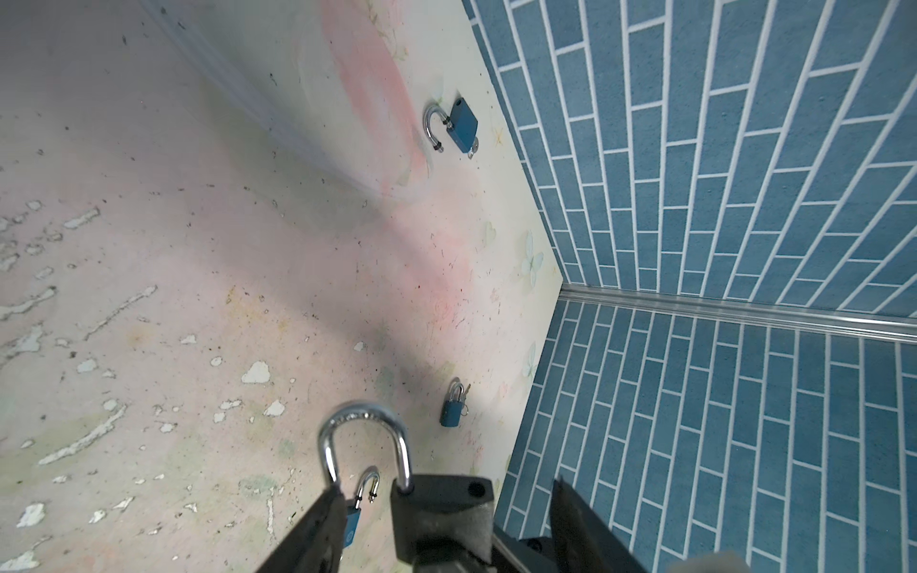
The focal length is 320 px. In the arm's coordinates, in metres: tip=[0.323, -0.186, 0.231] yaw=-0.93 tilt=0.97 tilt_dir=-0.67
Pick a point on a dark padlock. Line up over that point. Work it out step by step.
Dark padlock: pixel (442, 511)
Where the gripper would land: (442, 499)
Error right in the image ~ -0.001 m
Error up in the image ~ -0.003 m
Image right, in the arm's axes = (cos(yaw), sin(yaw)) = (cos(-0.93), sin(-0.93)) = (0.598, -0.802)
Image up, in the arm's axes = (-sin(yaw), cos(yaw)) = (0.802, 0.598)
Move = error right * image right + error up * image up = -0.001 * (0.598, -0.802) + (-0.003) * (0.802, 0.598) = (-0.003, -0.001) m
Goal = tip + move = (0.323, -0.186) + (-0.003, -0.001) = (0.320, -0.187) m
Length of the move = sqrt((-0.003)**2 + (-0.001)**2) = 0.003 m
Already lined up (within 0.02 m)? 0.003 < 0.02, so yes
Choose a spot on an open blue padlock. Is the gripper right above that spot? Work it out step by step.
Open blue padlock: pixel (463, 124)
Where the gripper would land: (442, 499)
Error right in the image ~ 0.316 m
Error up in the image ~ 0.187 m
Image right, in the arm's axes = (cos(yaw), sin(yaw)) = (cos(-0.93), sin(-0.93)) = (0.598, -0.802)
Image up, in the arm's axes = (-sin(yaw), cos(yaw)) = (0.802, 0.598)
Move = error right * image right + error up * image up = 0.316 * (0.598, -0.802) + 0.187 * (0.802, 0.598) = (0.339, -0.142) m
Goal = tip + move = (0.323, -0.186) + (0.339, -0.142) = (0.662, -0.328) m
Length of the move = sqrt(0.339**2 + (-0.142)**2) = 0.368 m
Lined up (within 0.02 m)? 0.368 >= 0.02, so no
